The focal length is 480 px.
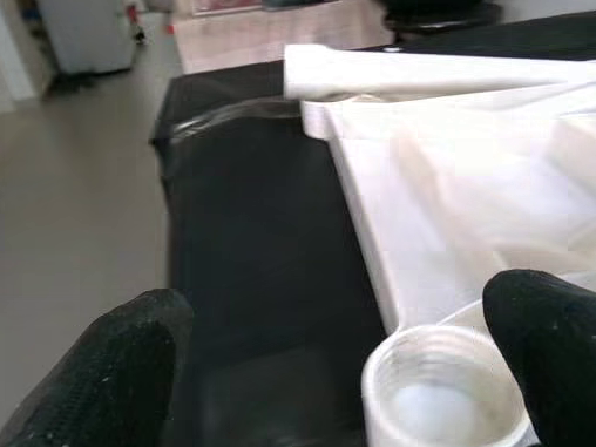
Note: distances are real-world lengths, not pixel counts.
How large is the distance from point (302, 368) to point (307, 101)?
269 millimetres

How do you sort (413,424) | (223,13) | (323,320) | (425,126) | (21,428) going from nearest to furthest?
1. (21,428)
2. (413,424)
3. (323,320)
4. (425,126)
5. (223,13)

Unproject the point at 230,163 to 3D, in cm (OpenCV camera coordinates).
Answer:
(-5.8, -5.2, 42.0)

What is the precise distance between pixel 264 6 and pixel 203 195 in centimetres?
91.3

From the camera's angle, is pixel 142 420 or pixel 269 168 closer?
pixel 142 420

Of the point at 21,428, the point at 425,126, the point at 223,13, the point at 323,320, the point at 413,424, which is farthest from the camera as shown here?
the point at 223,13

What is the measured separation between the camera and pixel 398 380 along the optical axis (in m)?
0.18

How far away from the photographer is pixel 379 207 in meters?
0.29

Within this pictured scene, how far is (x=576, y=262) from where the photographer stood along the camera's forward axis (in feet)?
0.81

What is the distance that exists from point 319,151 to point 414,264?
0.20 metres

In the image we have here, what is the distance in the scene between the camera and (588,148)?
0.34 meters

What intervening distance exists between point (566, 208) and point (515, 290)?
0.24 meters

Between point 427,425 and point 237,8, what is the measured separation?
45.55 inches

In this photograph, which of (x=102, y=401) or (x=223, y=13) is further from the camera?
(x=223, y=13)

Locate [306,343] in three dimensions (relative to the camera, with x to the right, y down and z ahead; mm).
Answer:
(5, 61, 241)

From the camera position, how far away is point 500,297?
9.3 cm

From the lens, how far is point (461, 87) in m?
0.41

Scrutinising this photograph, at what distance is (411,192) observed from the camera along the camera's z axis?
0.32m

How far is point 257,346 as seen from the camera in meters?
0.24

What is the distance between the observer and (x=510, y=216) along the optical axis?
0.29 metres

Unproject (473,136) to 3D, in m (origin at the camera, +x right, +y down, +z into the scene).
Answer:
(0.136, -0.067, 0.366)

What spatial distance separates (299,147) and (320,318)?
8.50 inches

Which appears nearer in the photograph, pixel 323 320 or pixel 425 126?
pixel 323 320
